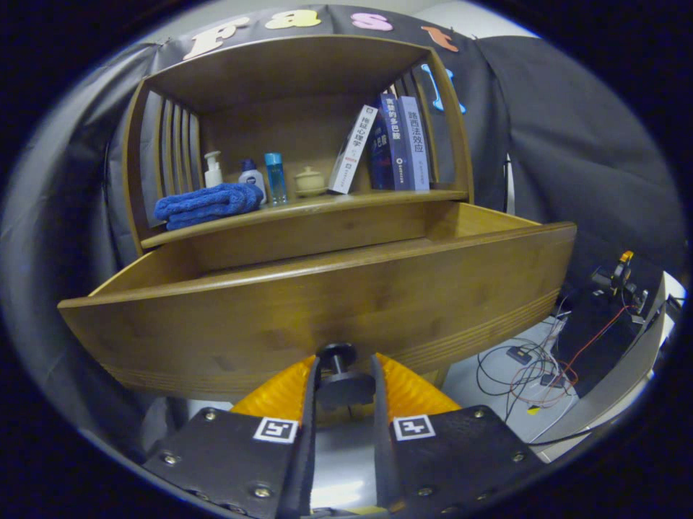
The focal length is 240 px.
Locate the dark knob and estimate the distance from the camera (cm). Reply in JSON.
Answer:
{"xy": [337, 357], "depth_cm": 13.7}

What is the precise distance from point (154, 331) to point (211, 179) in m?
0.491

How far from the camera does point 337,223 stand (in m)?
0.420

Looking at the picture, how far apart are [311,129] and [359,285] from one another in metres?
0.620

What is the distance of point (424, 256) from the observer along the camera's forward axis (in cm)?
13.4

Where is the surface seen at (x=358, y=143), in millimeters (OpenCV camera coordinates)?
(25, -281, 440)

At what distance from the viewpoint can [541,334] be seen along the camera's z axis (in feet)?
2.662

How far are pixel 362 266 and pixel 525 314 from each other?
0.187 metres

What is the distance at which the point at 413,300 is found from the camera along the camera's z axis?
0.473 ft

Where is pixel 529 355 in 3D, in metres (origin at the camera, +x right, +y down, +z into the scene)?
(0.806, 0.469, 0.719)

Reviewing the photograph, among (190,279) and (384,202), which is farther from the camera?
(190,279)

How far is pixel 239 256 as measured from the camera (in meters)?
0.408

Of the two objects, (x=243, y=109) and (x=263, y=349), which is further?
(x=243, y=109)

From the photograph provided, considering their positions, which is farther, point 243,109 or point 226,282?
point 243,109

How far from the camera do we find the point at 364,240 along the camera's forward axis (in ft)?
1.457

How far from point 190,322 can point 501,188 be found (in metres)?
1.141

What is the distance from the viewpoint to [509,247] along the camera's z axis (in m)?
0.147

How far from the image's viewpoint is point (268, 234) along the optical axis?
1.322 feet
